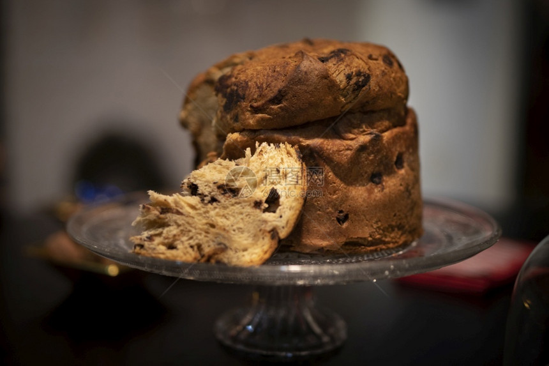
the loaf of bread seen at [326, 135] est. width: 7 inches.
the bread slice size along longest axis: 4 inches.
